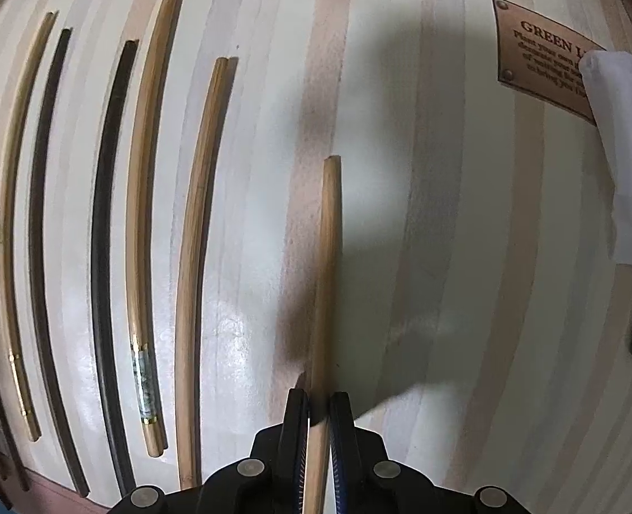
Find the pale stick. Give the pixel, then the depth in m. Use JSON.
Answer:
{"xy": [190, 268], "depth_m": 0.133}

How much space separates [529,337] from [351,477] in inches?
4.35

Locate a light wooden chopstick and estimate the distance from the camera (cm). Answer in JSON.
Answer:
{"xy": [327, 291], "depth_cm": 13.1}

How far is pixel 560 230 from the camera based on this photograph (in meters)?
0.127

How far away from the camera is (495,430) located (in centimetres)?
13.6

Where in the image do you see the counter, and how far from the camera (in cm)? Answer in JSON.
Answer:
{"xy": [460, 268], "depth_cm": 13.0}

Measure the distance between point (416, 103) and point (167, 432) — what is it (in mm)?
187

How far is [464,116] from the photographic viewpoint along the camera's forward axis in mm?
124

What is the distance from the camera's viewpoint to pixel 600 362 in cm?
13.1

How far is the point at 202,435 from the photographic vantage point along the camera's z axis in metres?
0.142

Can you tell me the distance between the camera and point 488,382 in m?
0.134

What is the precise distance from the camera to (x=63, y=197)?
133 mm

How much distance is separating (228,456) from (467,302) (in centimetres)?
13.2

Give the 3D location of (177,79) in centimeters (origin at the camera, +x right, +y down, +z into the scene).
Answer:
(-5.9, -7.9, 12.7)

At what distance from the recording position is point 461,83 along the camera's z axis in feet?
0.404

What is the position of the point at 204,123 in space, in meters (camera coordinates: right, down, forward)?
(-0.045, -0.056, 0.128)

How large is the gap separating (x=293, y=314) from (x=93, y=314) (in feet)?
0.321
